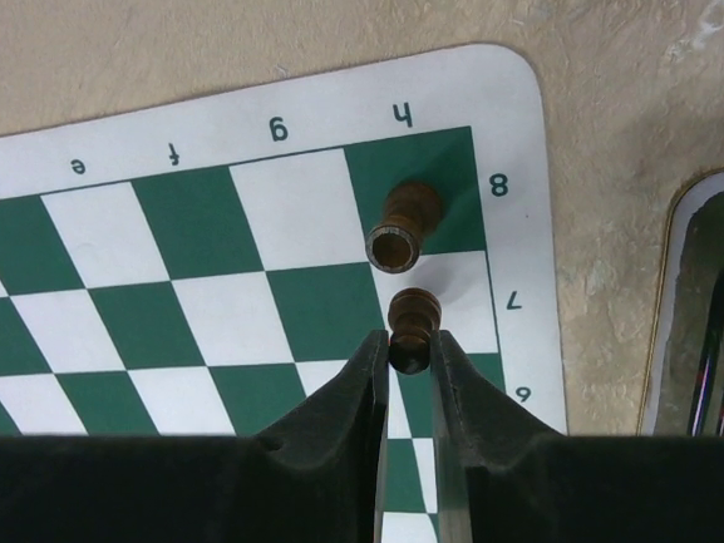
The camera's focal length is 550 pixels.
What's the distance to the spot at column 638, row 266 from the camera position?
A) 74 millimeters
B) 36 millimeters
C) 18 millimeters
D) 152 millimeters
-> D
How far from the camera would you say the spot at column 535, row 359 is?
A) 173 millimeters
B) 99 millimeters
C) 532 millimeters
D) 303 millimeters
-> A
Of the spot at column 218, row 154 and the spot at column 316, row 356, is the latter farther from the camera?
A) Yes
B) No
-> A
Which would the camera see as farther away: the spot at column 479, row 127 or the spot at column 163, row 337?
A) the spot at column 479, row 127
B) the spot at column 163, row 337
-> B
